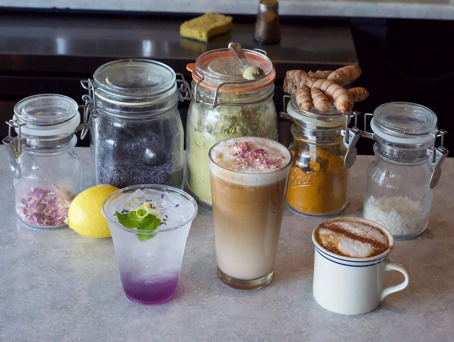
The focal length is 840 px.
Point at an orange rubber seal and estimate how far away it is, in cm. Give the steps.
Pixel: (226, 53)
Edges: (186, 66), (275, 78)
Apparent size = √((275 − 186)² + (78 − 66)²) = 90 px
True size ≈ 11.0 cm
Depth = focal length × true size ÷ apparent size = 840 × 11.0 ÷ 90 = 102.7 cm
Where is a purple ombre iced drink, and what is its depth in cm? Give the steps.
Pixel: (149, 244)
Edges: (148, 304), (150, 185)
Apparent size = √((150 − 148)² + (304 − 185)²) = 119 px
True size ≈ 12.4 cm
Depth = focal length × true size ÷ apparent size = 840 × 12.4 ÷ 119 = 87.5 cm
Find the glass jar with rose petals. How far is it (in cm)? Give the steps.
Pixel: (44, 159)
Edges: (44, 227), (45, 94)
Apparent size = √((45 − 44)² + (227 − 94)²) = 133 px
True size ≈ 15.6 cm
Depth = focal length × true size ÷ apparent size = 840 × 15.6 ÷ 133 = 98.5 cm
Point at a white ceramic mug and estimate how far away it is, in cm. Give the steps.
Pixel: (353, 276)
Edges: (313, 285), (403, 266)
Apparent size = √((403 − 313)² + (285 − 266)²) = 92 px
True size ≈ 9.5 cm
Depth = focal length × true size ÷ apparent size = 840 × 9.5 ÷ 92 = 86.7 cm
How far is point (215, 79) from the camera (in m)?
0.977
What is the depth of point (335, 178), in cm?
101.0
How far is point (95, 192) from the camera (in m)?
0.973
